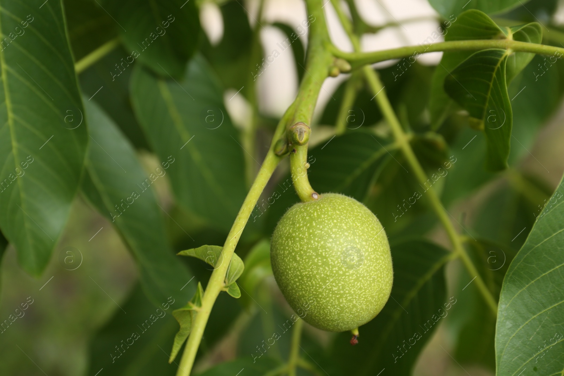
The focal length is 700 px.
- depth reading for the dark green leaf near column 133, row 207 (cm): 27.9
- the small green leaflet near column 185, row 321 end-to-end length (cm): 2.4
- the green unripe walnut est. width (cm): 4.1
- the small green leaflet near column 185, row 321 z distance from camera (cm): 19.9
